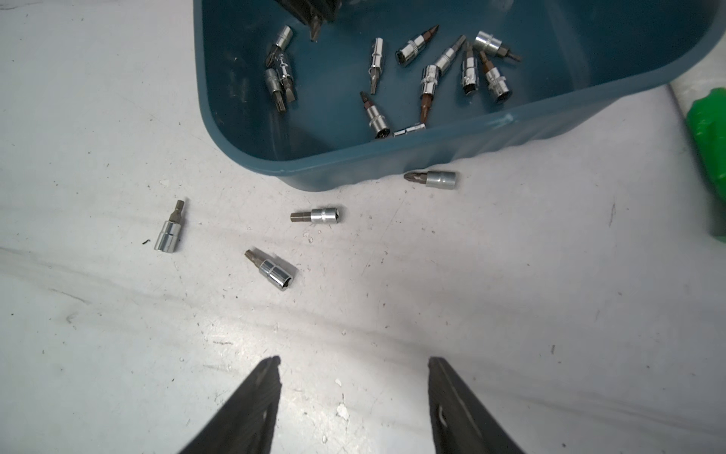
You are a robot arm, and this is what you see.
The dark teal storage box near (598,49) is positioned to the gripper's right.
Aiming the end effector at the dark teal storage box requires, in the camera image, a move up.
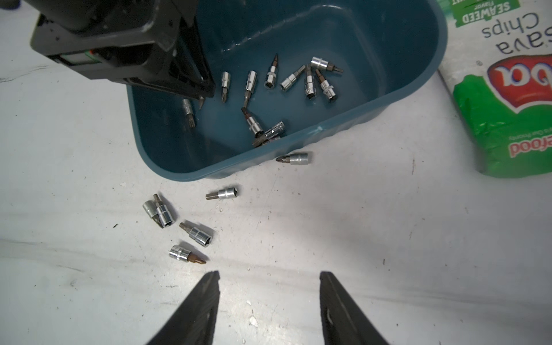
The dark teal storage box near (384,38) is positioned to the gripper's right.
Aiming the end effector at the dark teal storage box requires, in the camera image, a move up.
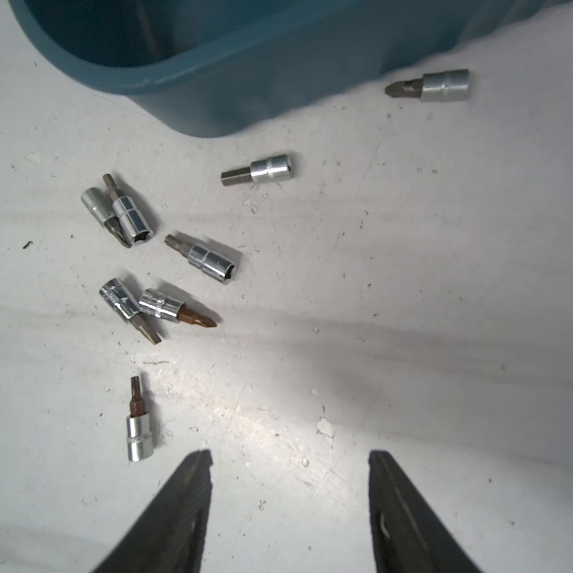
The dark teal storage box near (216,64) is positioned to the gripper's left.
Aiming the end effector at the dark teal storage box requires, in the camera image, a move up.
